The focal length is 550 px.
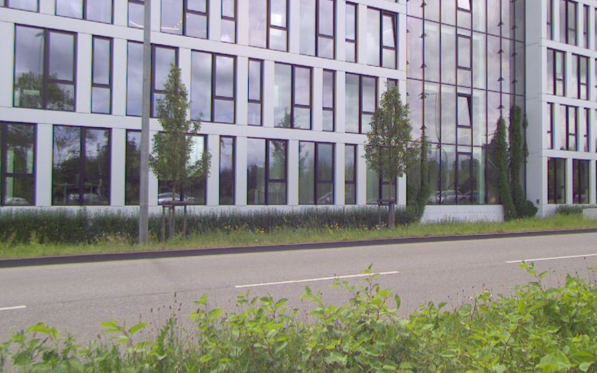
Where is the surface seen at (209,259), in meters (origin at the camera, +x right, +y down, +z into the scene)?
(-1.63, 1.29, 10.17)

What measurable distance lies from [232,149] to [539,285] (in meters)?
18.3

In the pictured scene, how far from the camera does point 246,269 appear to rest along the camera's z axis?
9279 millimetres

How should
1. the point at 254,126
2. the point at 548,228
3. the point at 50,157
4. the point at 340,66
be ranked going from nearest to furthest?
the point at 548,228, the point at 50,157, the point at 254,126, the point at 340,66

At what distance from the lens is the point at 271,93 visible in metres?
25.9

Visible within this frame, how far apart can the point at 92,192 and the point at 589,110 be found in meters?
33.3

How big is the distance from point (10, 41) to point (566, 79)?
3354 centimetres

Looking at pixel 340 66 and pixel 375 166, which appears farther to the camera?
pixel 340 66

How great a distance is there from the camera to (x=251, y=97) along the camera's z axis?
83.7ft

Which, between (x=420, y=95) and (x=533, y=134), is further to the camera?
(x=533, y=134)

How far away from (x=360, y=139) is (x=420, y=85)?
655 centimetres

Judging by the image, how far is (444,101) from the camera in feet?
125

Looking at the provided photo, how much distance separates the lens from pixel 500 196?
35.5m

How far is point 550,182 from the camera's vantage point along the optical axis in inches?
1446

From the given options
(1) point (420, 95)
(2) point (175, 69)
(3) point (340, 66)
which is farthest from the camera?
(1) point (420, 95)

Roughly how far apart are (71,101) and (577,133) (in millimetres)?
32528

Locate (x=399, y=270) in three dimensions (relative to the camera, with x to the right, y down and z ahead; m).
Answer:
(1.67, 1.33, 9.11)

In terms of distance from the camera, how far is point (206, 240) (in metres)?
12.0

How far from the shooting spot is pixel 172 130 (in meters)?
18.8

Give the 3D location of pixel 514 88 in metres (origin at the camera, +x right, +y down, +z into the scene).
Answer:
(14.78, -6.44, 37.22)

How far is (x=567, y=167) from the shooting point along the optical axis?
37.3 meters

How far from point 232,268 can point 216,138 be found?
15746 millimetres

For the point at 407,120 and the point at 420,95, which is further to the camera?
the point at 420,95
